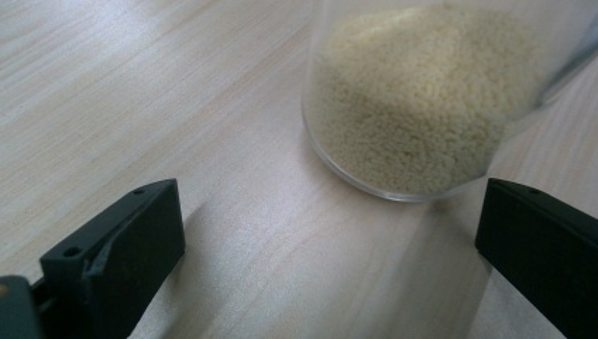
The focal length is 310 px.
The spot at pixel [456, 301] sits 0.105 metres from the camera.
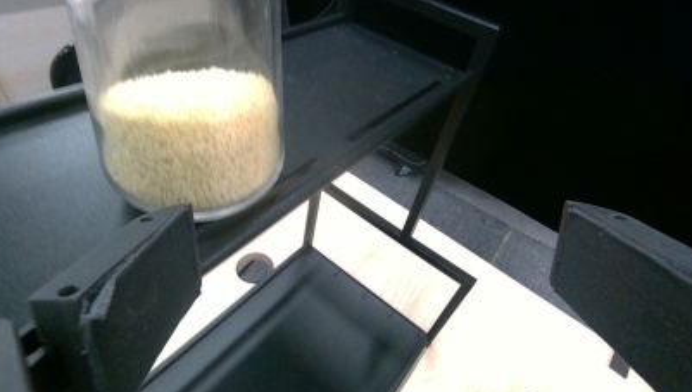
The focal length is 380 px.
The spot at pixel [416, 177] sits 1.570 metres from the camera.
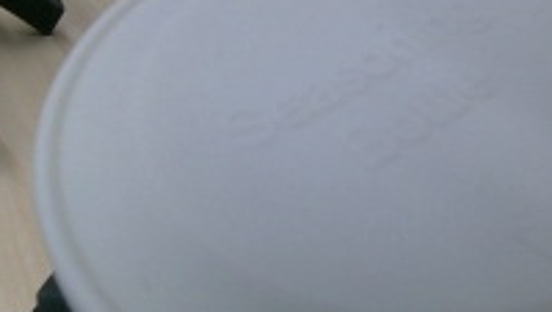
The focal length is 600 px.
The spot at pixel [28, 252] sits 0.222 metres from the camera.
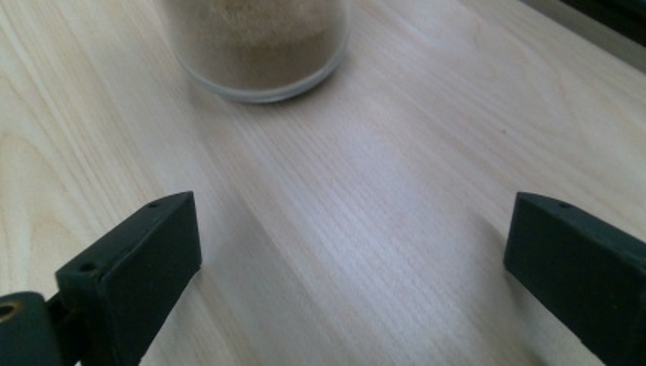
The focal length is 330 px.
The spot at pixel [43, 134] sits 0.165 metres from the camera.
